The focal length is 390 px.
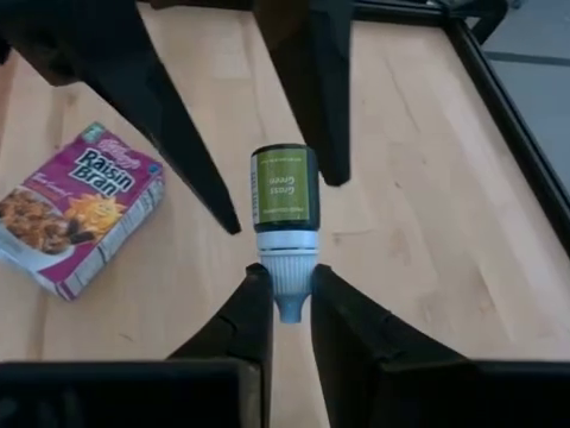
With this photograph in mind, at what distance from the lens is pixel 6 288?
256mm

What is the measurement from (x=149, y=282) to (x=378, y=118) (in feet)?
1.00

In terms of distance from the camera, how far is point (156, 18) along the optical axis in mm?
428

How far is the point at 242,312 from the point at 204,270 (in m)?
0.24

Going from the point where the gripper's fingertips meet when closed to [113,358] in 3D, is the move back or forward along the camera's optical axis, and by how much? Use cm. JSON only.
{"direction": "forward", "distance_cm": 14.6}

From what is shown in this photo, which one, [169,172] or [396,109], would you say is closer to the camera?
[169,172]

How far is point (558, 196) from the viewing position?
1.412 feet

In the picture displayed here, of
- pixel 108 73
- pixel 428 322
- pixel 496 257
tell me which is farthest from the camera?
pixel 496 257

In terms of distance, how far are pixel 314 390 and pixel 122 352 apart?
0.459 ft

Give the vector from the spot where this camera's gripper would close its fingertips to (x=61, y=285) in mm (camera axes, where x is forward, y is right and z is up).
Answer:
(125, -145, -27)

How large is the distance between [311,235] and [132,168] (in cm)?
22.5

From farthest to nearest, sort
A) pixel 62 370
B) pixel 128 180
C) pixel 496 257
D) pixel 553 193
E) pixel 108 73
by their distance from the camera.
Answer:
pixel 553 193 > pixel 496 257 > pixel 128 180 > pixel 108 73 > pixel 62 370

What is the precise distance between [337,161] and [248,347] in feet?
0.25

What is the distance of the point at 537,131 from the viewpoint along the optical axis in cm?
189.5

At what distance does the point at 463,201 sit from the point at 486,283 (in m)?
0.09

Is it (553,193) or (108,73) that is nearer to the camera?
(108,73)

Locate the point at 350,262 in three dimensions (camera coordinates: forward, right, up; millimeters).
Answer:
(344, 56, -42)

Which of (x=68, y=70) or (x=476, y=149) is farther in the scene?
(x=476, y=149)

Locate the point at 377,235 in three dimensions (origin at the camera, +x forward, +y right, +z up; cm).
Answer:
(36.4, 8.4, -2.0)

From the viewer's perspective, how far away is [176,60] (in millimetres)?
405

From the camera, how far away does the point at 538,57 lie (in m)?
2.21

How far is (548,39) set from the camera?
7.627ft

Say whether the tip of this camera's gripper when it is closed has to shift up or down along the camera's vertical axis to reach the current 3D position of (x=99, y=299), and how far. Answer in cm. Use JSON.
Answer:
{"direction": "down", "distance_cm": 4.4}

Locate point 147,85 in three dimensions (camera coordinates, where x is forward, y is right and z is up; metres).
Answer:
(0.098, -0.036, 0.034)

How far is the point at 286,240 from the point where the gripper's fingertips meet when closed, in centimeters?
1.5

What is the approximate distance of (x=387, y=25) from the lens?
534mm

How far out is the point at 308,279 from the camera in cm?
10.2
